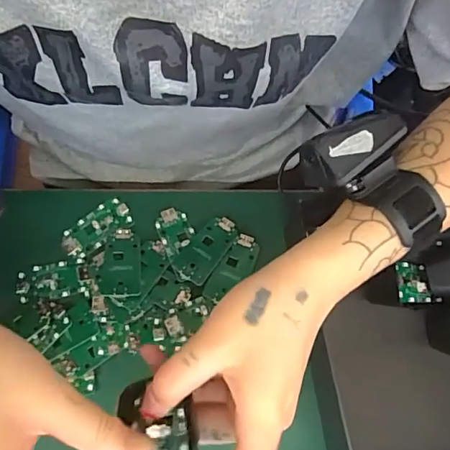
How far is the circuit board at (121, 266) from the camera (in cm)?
38.9
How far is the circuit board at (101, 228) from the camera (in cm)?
40.9
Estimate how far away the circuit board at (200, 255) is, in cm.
39.8
